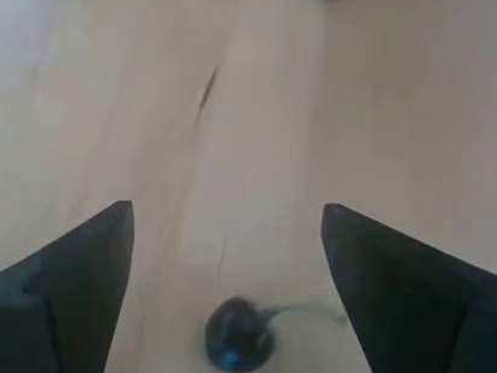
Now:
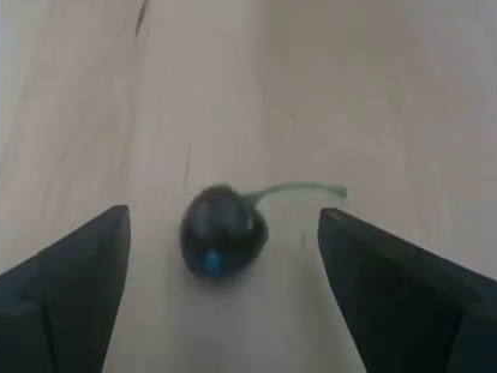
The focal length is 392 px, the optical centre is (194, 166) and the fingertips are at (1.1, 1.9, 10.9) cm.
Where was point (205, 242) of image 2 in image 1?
[224, 346]
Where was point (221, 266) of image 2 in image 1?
[232, 366]
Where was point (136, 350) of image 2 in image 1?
out of view
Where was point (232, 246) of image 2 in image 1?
[247, 350]
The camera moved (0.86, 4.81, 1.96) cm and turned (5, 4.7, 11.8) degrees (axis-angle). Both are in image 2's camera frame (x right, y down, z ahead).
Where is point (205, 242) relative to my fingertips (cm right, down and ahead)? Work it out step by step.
Match in image 1: (224, 346)
Lens distortion: small
Without the rotation = (224, 346) rotated by (-5, -4.7, -11.8) degrees = (234, 380)
Disparity in y = 380 - 242 = 138 px
Pixels from centre = 380 - 166 = 214 px
Depth = (focal length · move down - pixels from centre · move ahead) / disparity = (392 · 4.81 - 214 · 1.96) / 138 = (1885.52 - 419.44) / 138 = 1466.08 / 138 = 10.6 cm
Right of the camera = (x - centre x) · depth / focal length = (205 - 194) · 10.6 / 392 = 0.3 cm
Down from the camera = (y - centre y) · depth / focal length = (242 - 166) · 10.6 / 392 = 2.1 cm
Offset = (right, down, depth) - fingertips = (0.3, 2.1, 10.6) - (1.1, 1.9, 10.9) = (-0.8, 0.2, -0.3) cm
Between the fingers? yes
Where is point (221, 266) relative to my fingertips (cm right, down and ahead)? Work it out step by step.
Match in image 1: (232, 366)
Lens distortion: small
Without the rotation = (232, 366) rotated by (-5, -4.7, -11.8) degrees = (246, 400)
Disparity in y = 400 - 266 = 134 px
Pixels from centre = 400 - 166 = 234 px
Depth = (focal length · move down - pixels from centre · move ahead) / disparity = (392 · 4.81 - 234 · 1.96) / 134 = (1885.52 - 458.64) / 134 = 1426.88 / 134 = 10.6 cm
Right of the camera = (x - centre x) · depth / focal length = (221 - 194) · 10.6 / 392 = 0.7 cm
Down from the camera = (y - centre y) · depth / focal length = (266 - 166) · 10.6 / 392 = 2.7 cm
Offset = (right, down, depth) - fingertips = (0.7, 2.7, 10.6) - (1.1, 1.9, 10.9) = (-0.4, 0.8, -0.3) cm
Between the fingers? yes
